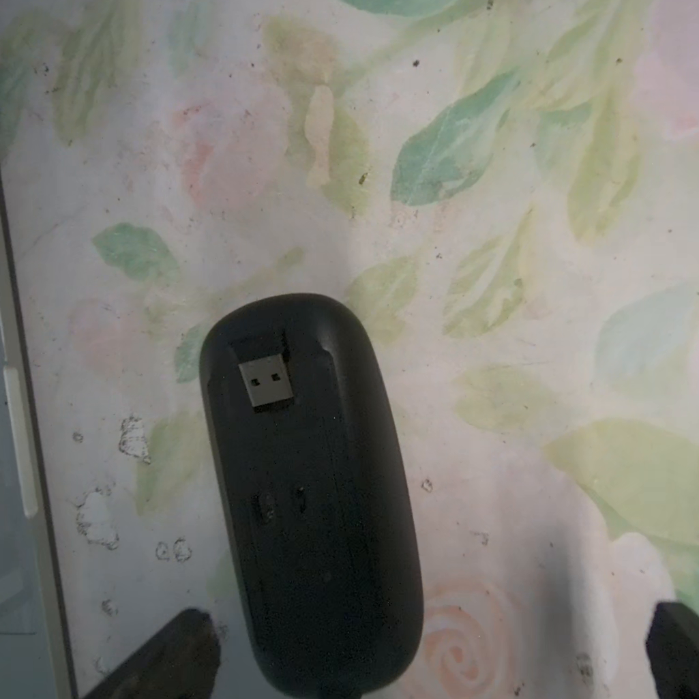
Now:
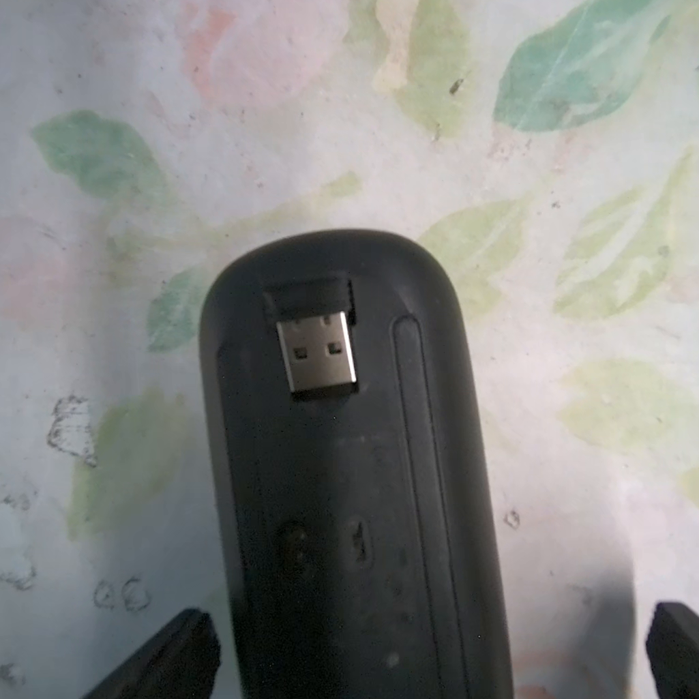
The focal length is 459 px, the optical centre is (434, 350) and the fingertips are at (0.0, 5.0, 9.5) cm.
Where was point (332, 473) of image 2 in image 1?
[281, 460]
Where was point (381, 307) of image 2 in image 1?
[305, 347]
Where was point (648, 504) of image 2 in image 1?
[523, 469]
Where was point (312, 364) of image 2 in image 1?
[264, 388]
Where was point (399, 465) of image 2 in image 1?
[323, 451]
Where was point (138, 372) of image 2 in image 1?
[171, 397]
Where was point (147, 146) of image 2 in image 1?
[164, 242]
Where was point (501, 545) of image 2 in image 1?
[416, 504]
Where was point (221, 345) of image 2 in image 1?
[210, 379]
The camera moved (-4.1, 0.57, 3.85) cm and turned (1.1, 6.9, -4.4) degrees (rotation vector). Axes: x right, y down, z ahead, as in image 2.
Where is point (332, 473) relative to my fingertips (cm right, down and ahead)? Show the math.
Match in image 1: (281, 460)
Lens distortion: small
Without the rotation = (281, 460) rotated by (-1.1, -6.9, 4.4) degrees = (207, 460)
Disparity in x = 207 − 332 = -125 px
Pixels from centre = 207 − 434 = -227 px
Depth = (focal length × move right − pixels from centre × move ahead) / disparity = (459 × (-4.1) − (-227) × 3.85) / (-125) = (-1881.9 − (-873.95)) / (-125) = -1007.95 / (-125) = 8.1 cm
Right of the camera ≈ -1.8 cm
Down from the camera ≈ 2.0 cm
From the fingertips = (right, down, depth) − fingertips = (-1.8, 2.0, 8.1) − (0.0, 5.0, 9.5) = (-1.8, -3.0, -1.4) cm
Between the fingers? no
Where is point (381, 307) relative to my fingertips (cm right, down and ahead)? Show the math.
Match in image 1: (305, 347)
Lens distortion: small
Without the rotation = (305, 347) rotated by (-1.1, -6.9, 4.4) degrees = (243, 343)
Disparity in x = 243 − 381 = -138 px
Pixels from centre = 243 − 434 = -191 px
Depth = (focal length × move right − pixels from centre × move ahead) / disparity = (459 × (-4.1) − (-191) × 3.85) / (-138) = (-1881.9 − (-735.35)) / (-138) = -1146.55 / (-138) = 8.3 cm
Right of the camera = (x − centre x) × depth / focal length = (381 − 434) × 8.3 / 459 = -1.0 cm
Down from the camera = (y − centre y) × depth / focal length = (307 − 350) × 8.3 / 459 = -0.8 cm
From the fingertips = (right, down, depth) − fingertips = (-1.0, -0.8, 8.3) − (0.0, 5.0, 9.5) = (-1.0, -5.8, -1.2) cm
Between the fingers? no
